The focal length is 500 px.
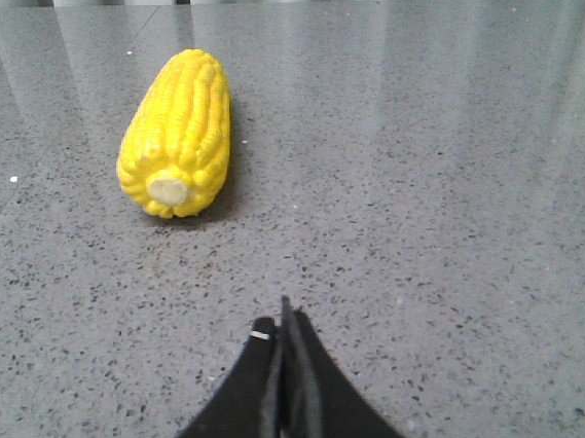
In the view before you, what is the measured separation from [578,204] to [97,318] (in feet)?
0.752

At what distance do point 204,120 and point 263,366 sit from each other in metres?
0.172

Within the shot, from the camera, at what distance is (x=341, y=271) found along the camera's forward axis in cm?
21.4

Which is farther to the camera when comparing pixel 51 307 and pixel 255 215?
pixel 255 215

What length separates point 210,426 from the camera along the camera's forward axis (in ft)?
0.236

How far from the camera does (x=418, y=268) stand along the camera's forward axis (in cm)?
21.6

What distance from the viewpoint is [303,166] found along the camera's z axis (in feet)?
0.952

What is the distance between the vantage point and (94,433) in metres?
0.153

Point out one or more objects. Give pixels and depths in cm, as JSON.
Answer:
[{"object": "corn", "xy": [178, 133], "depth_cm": 22.4}]

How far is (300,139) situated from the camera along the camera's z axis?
0.318m

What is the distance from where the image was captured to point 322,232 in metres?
0.237

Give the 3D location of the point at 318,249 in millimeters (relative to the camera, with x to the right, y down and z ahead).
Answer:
(11, 14, 227)

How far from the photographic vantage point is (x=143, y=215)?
0.248m

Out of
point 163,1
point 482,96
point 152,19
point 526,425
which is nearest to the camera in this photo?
point 526,425

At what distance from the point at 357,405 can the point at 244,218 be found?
175mm

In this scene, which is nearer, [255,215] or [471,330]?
[471,330]

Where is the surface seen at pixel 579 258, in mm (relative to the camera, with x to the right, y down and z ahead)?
(122, 17, 222)
